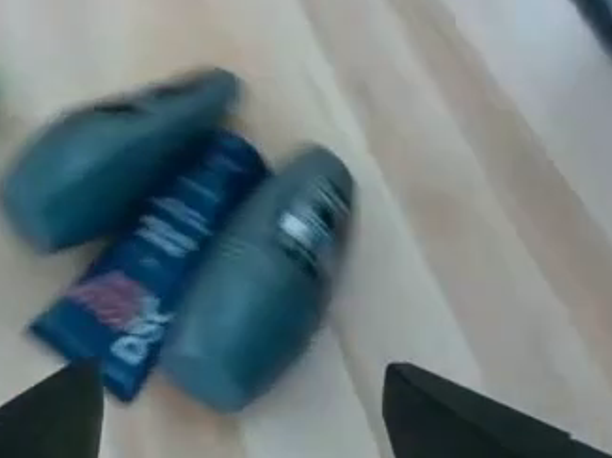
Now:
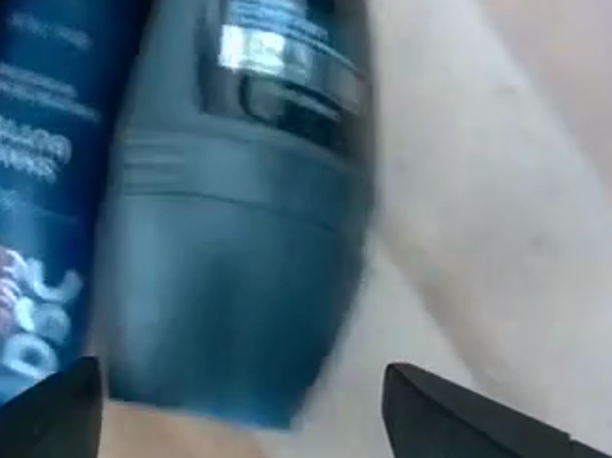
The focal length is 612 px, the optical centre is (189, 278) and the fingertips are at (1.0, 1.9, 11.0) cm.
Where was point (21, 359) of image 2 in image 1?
[124, 349]
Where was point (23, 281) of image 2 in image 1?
[143, 307]
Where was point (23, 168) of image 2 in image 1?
[166, 250]
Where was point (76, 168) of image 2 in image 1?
[190, 256]
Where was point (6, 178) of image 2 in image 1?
[153, 252]
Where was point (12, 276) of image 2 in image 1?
[138, 303]
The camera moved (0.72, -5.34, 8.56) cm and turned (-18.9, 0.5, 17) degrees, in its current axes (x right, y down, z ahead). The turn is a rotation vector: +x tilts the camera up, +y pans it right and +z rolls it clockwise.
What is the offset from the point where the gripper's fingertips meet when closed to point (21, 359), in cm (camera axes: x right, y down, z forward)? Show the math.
Same point in image 1: (124, 349)
Lens distortion: small
With the camera's turn undone = (124, 349) rotated by (18.9, -0.5, -17) degrees = (112, 165)
Disparity in y = 165 - 359 = -194 px
Pixels from centre = 165 - 278 = -113 px
Depth = (focal length * move down - pixels from centre * move ahead) / disparity = (612 * (-5.34) - (-113) * 8.56) / (-194) = (-3268.08 - (-967.28)) / (-194) = -2300.8 / (-194) = 11.9 cm
Right of the camera = (x - centre x) * depth / focal length = (21 - 189) * 11.9 / 612 = -3.3 cm
Down from the camera = (y - centre y) * depth / focal length = (359 - 278) * 11.9 / 612 = 1.6 cm
Offset = (right, down, depth) - fingertips = (-3.3, 1.6, 11.9) - (1.0, 1.9, 11.0) = (-4.3, -0.3, 0.9) cm
If I closed now, would that point be between the fingertips? maybe
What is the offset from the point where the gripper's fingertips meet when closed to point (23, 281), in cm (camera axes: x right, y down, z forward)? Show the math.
Same point in image 1: (143, 307)
Lens distortion: small
With the camera's turn undone = (143, 307) rotated by (18.9, -0.5, -17) degrees = (116, 117)
Disparity in y = 117 - 281 = -164 px
Pixels from centre = 117 - 278 = -161 px
Depth = (focal length * move down - pixels from centre * move ahead) / disparity = (612 * (-5.34) - (-161) * 8.56) / (-164) = (-3268.08 - (-1378.16)) / (-164) = -1889.92 / (-164) = 11.5 cm
Right of the camera = (x - centre x) * depth / focal length = (23 - 189) * 11.5 / 612 = -3.1 cm
Down from the camera = (y - centre y) * depth / focal length = (281 - 278) * 11.5 / 612 = 0.1 cm
Offset = (right, down, depth) - fingertips = (-3.1, 0.1, 11.5) - (1.0, 1.9, 11.0) = (-4.1, -1.8, 0.5) cm
If I closed now, would that point be between the fingertips? maybe
